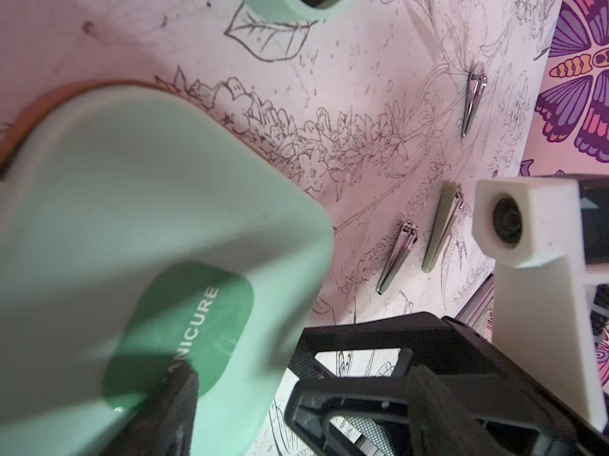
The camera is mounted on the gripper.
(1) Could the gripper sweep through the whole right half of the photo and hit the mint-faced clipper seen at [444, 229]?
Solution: yes
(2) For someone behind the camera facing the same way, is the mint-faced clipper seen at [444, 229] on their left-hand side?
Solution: no
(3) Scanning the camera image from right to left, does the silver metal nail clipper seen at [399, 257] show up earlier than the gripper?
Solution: yes
